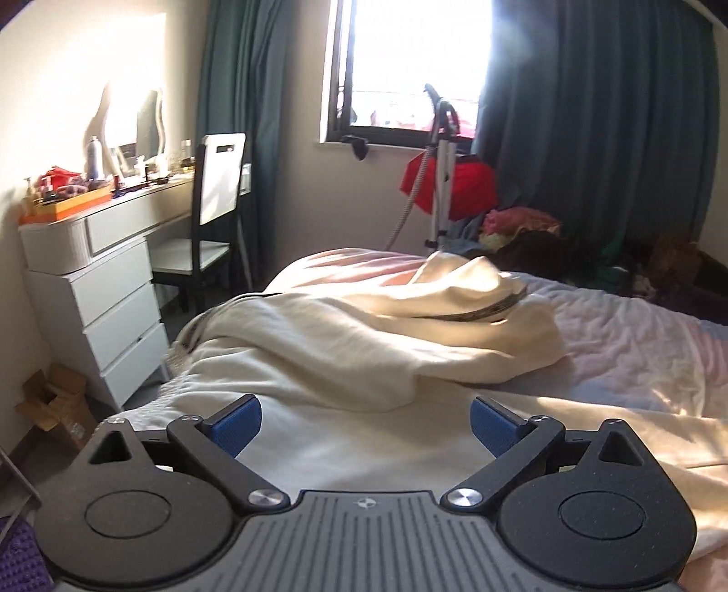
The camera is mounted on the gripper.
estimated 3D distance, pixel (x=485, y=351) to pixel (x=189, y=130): 1902 millimetres.
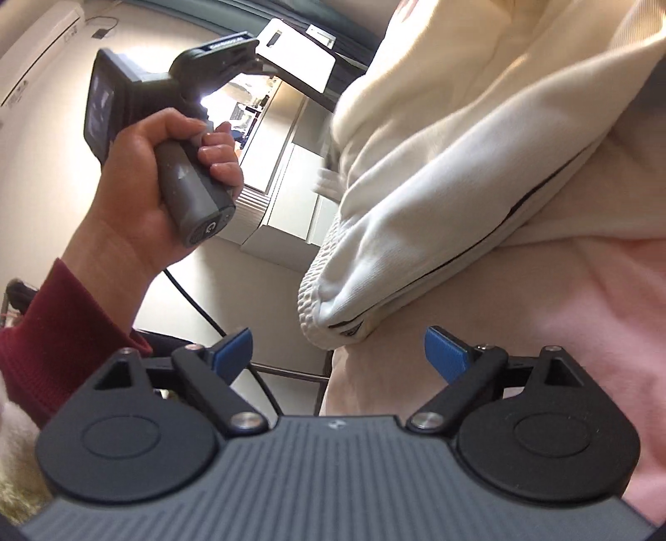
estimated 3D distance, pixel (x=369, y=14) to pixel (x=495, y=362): 1831 millimetres.
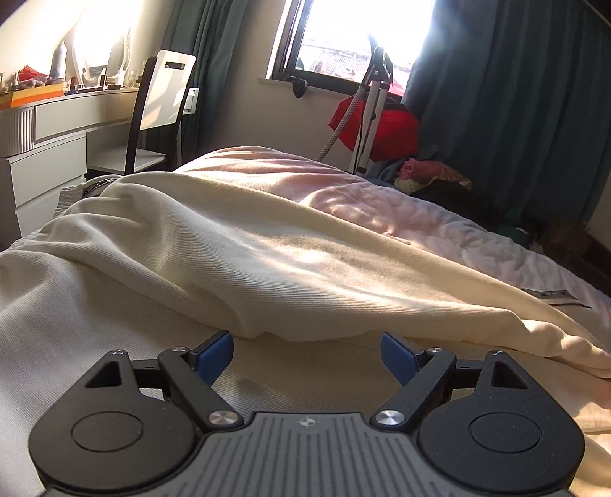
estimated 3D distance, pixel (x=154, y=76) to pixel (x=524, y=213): 2003 millimetres.
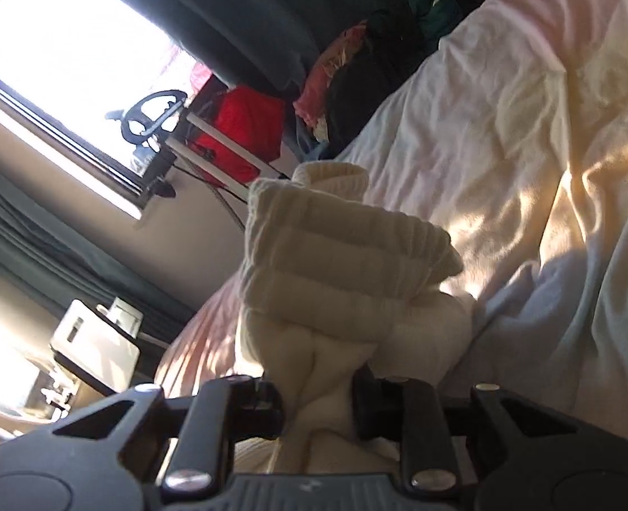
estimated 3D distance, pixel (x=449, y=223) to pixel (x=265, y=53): 1274 millimetres.
